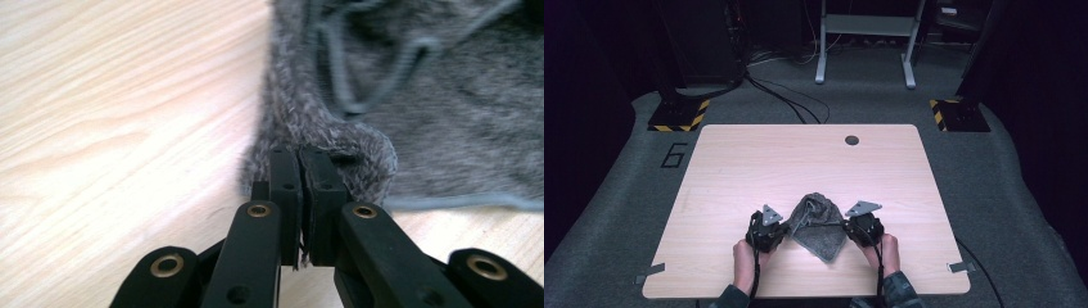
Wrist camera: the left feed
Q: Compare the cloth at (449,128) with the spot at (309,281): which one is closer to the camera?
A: spot at (309,281)
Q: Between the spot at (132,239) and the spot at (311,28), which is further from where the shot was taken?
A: spot at (311,28)
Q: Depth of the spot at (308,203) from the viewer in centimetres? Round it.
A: 8
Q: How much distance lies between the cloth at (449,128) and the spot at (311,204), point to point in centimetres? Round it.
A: 11
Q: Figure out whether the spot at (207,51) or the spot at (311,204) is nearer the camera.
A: spot at (311,204)
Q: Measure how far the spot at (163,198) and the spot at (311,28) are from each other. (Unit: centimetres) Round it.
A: 13
